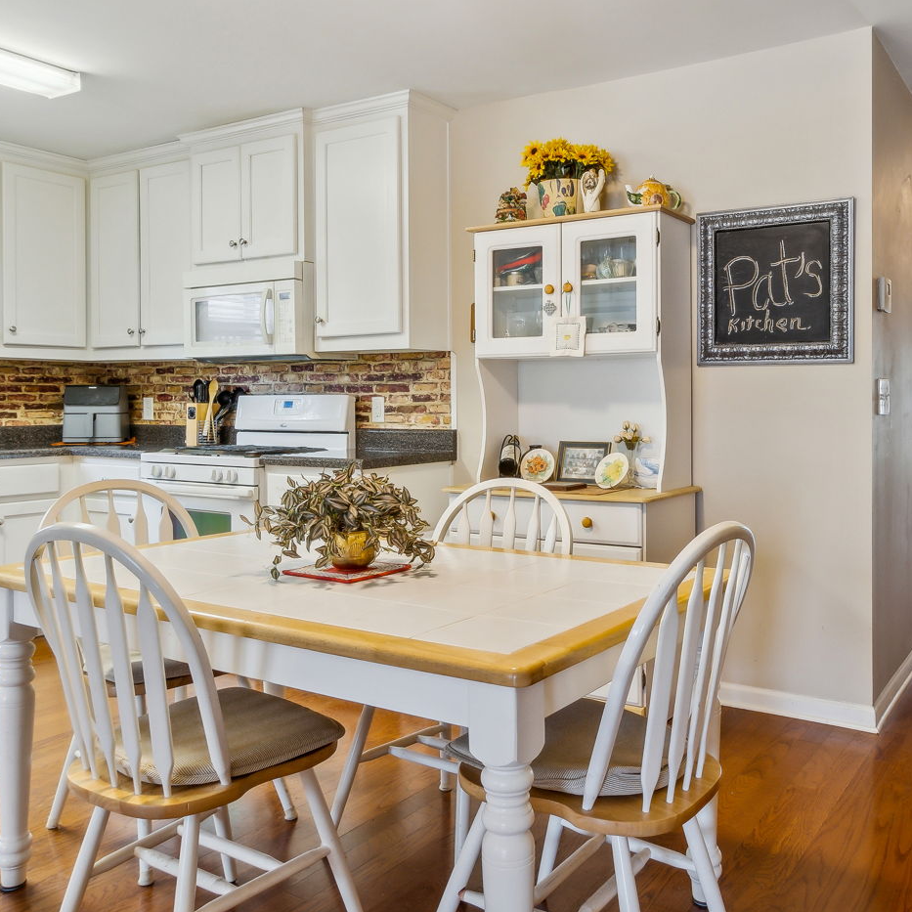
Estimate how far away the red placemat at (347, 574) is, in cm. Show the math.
Edges: (283, 576), (413, 568)
True span ≈ 30.2 cm
Apparent span = sqrt((413 - 283)^2 + (576 - 568)^2) = 130 px
Focal length ≈ 940 px
Depth = focal length * true span / apparent span = 940 * 30.2 / 130 = 218.4 cm
